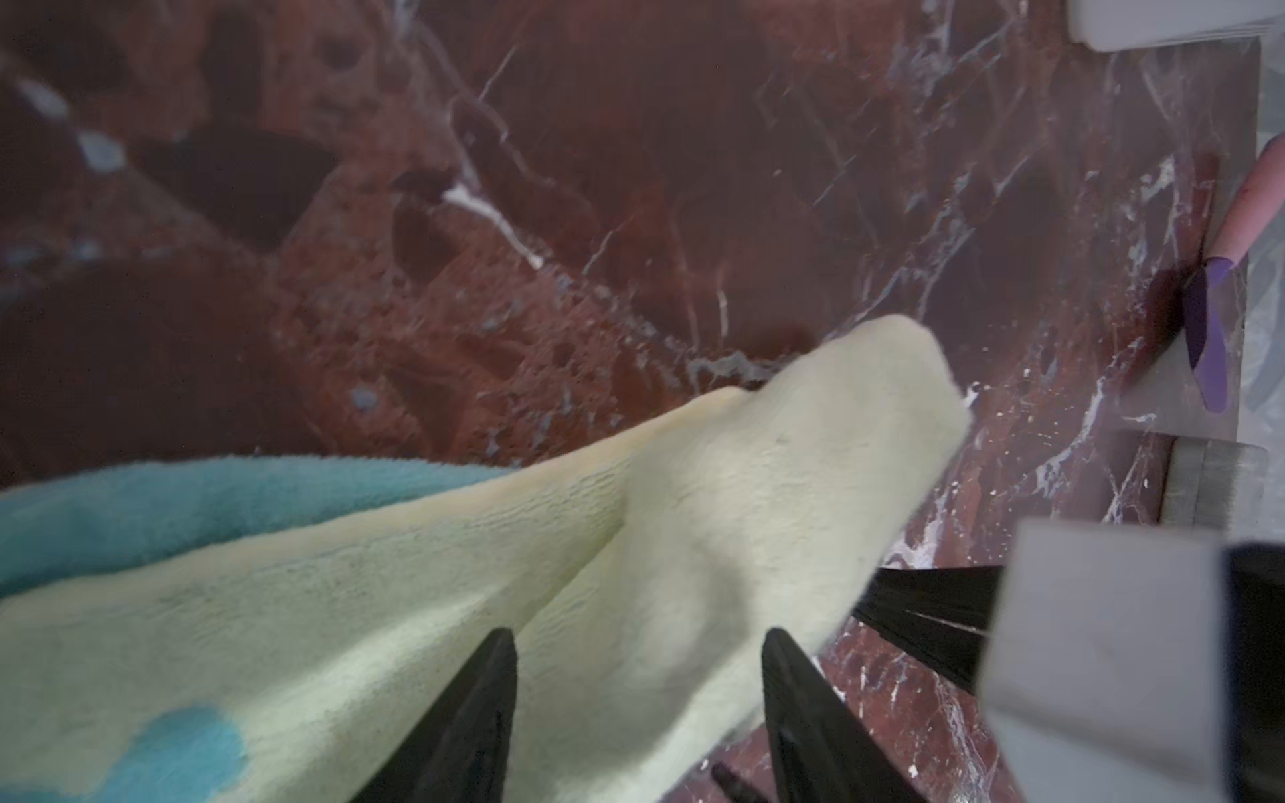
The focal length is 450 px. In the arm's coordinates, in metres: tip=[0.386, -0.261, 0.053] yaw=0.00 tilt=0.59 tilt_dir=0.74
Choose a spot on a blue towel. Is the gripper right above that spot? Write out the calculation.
Blue towel: pixel (114, 520)
Going straight down, the gripper lands at: (583, 593)
Gap right in the image ~ -0.091 m
Gap up in the image ~ 0.030 m
Image right, in the arm's axes = (cos(yaw), sin(yaw)) = (cos(0.00), sin(0.00)) = (1.000, 0.000)
Image up, in the arm's axes = (-sin(yaw), cos(yaw)) = (0.000, 1.000)
Move = gap right * image right + gap up * image up = -0.091 * (1.000, 0.000) + 0.030 * (0.000, 1.000) = (-0.091, 0.030) m
New position = tip + move = (0.386, -0.261) + (-0.091, 0.030) = (0.295, -0.231) m
Length of the move = sqrt((-0.091)**2 + 0.030**2) = 0.096 m
Lined up (within 0.02 m)? 0.096 >= 0.02, so no
